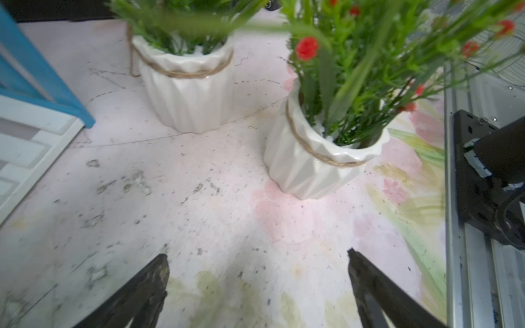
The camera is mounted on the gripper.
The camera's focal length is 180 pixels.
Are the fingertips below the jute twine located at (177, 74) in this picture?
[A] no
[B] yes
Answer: B
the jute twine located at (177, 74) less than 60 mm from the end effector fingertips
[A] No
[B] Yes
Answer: A
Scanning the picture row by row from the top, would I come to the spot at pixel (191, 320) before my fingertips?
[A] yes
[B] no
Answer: B
